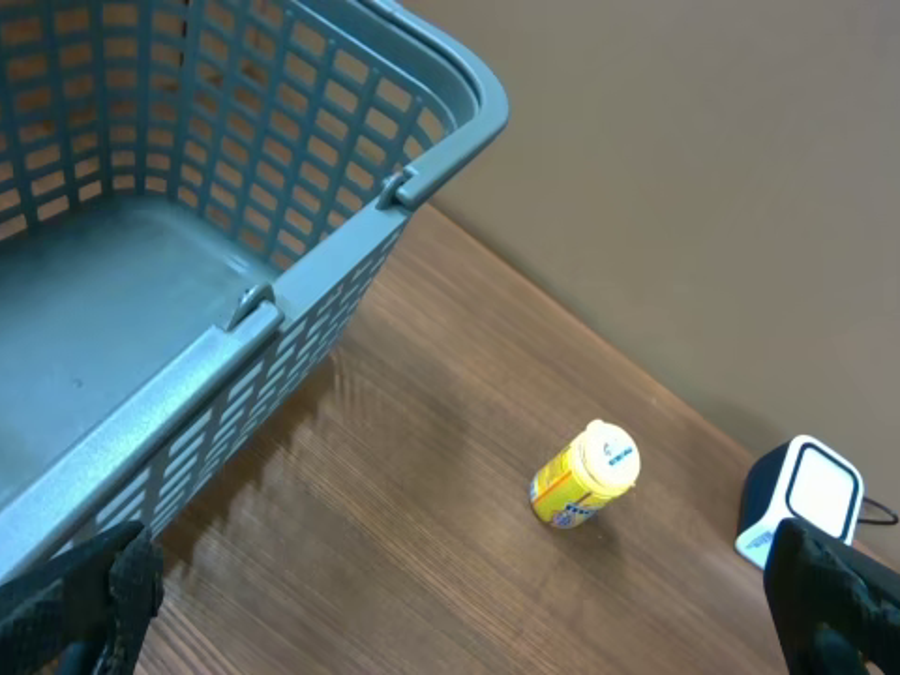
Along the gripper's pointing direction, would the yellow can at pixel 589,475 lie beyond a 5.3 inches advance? yes
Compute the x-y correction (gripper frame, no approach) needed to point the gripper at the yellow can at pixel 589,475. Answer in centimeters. right by 9.7 centimeters, then down by 23.0 centimeters
